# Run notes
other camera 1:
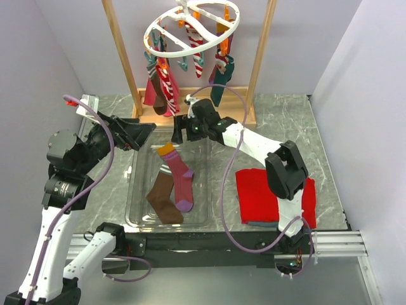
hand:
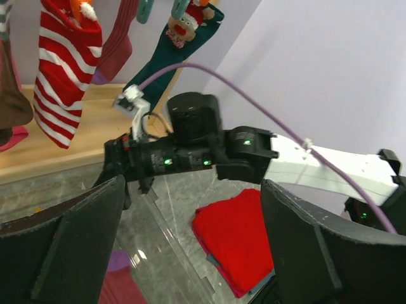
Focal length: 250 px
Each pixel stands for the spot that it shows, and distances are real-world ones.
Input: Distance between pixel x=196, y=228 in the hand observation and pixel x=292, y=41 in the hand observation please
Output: Roughly 66.3 centimeters in a straight line.
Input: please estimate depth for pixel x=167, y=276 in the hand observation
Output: That's 52.7 centimeters.
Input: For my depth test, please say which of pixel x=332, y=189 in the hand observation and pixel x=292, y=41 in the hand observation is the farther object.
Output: pixel x=292, y=41 in the hand observation
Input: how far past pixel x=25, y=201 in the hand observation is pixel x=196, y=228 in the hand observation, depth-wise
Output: 13.0 centimeters more distance.
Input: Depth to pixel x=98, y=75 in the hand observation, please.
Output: Pixel x=98, y=75 in the hand observation sits about 63.0 centimeters away.
